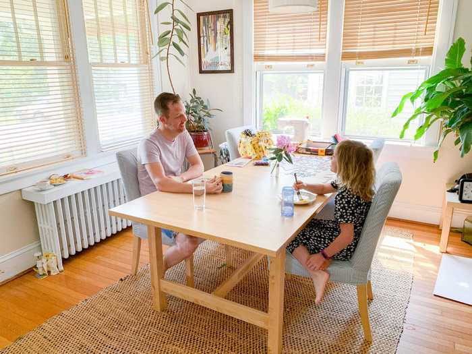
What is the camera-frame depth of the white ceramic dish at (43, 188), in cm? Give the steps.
Edge pixels: (33, 188), (53, 187)
Real span across the line of sight ≈ 14.2 cm
Apparent span = sqrt((53 - 33)^2 + (188 - 187)^2) = 20 px
Focal length ≈ 360 px
Distance from the camera = focal length * real span / apparent span = 360 * 14.2 / 20 = 255.6 cm
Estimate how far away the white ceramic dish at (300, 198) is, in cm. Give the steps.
Edge pixels: (278, 197), (316, 197)
Real span across the line of sight ≈ 19.8 cm
Apparent span = 316 - 278 = 38 px
Distance from the camera = focal length * real span / apparent span = 360 * 19.8 / 38 = 187.6 cm
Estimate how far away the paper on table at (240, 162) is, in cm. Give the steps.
Edge pixels: (227, 162), (250, 162)
Real span across the line of sight ≈ 16.7 cm
Apparent span = 250 - 227 = 23 px
Distance from the camera = focal length * real span / apparent span = 360 * 16.7 / 23 = 261.4 cm
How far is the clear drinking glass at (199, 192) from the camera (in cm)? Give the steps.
Edge pixels: (198, 179), (198, 209)
Real span across the line of sight ≈ 15.1 cm
Apparent span = 209 - 179 = 30 px
Distance from the camera = focal length * real span / apparent span = 360 * 15.1 / 30 = 181.2 cm
